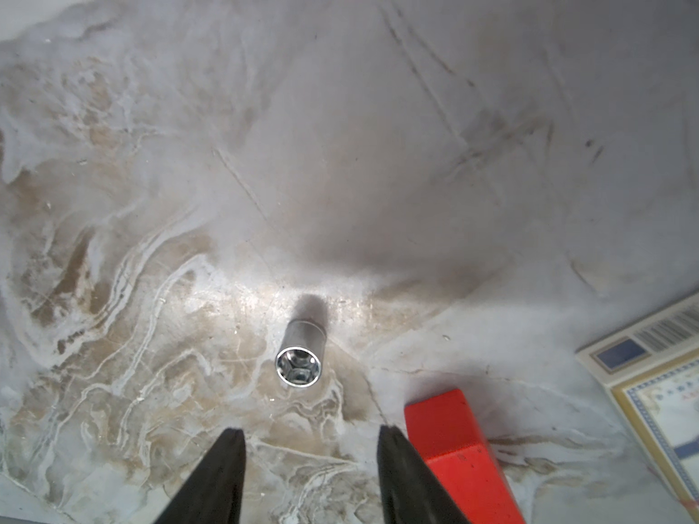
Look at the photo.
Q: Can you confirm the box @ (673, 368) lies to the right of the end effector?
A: Yes
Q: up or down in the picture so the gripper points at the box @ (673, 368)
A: Up
